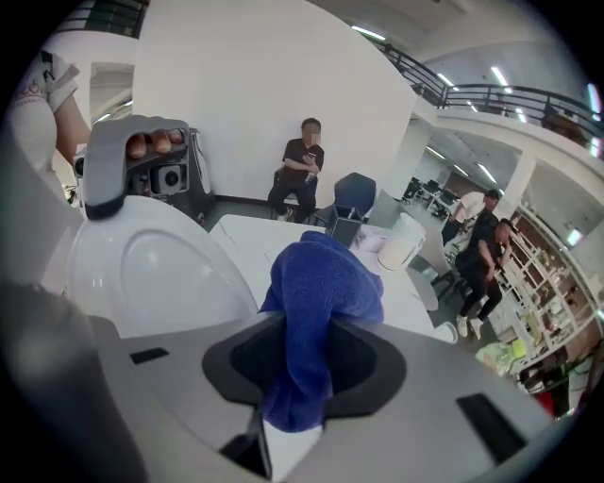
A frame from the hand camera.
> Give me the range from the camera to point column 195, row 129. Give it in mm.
1119 millimetres.
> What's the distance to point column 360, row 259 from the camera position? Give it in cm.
45.4 centimetres.
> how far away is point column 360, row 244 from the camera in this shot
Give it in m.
0.485 metres.
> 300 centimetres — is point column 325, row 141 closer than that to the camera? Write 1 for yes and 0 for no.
1
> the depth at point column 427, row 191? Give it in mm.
4751 millimetres.
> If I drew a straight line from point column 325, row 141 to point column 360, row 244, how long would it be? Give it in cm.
152.3 centimetres.
